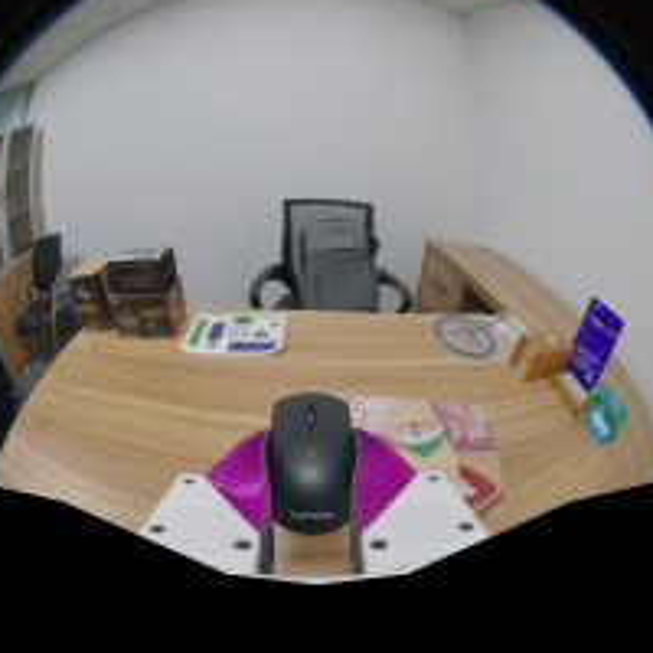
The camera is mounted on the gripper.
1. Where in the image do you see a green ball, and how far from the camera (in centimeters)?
no green ball visible
2. Say the depth of the black office chair at (295,243). (in centimeters) Digits only.
122.4
3. Can you see a light wooden desk? (yes/no)
yes
